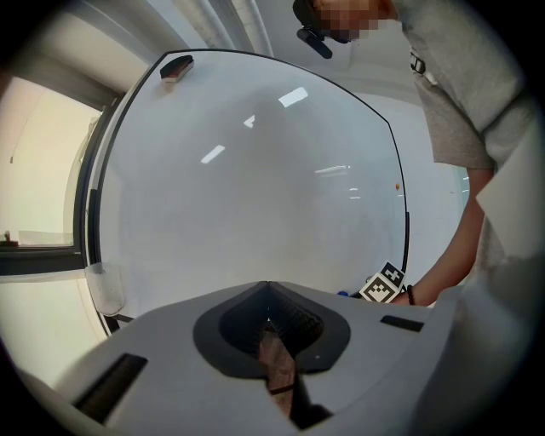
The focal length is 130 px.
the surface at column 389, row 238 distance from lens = 44.1 centimeters.
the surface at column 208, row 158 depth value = 24.3 centimeters.
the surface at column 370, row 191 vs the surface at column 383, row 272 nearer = The surface at column 383, row 272.
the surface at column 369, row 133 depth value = 42.3 centimeters.
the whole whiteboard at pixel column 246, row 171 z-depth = 26.7 centimeters.
